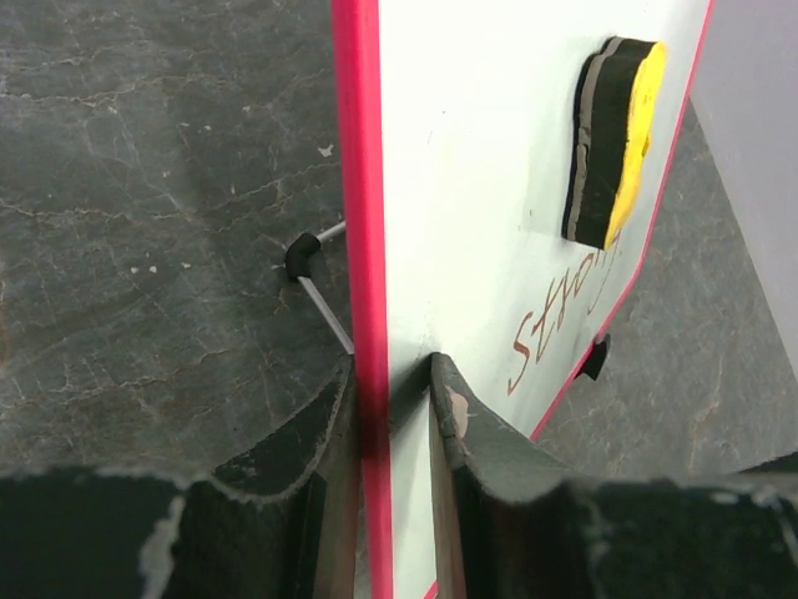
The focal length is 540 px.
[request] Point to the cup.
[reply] I can't tell, because I don't see any cup.
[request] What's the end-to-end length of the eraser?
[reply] ~7.3cm
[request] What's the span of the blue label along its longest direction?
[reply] No blue label in view, so I can't say.
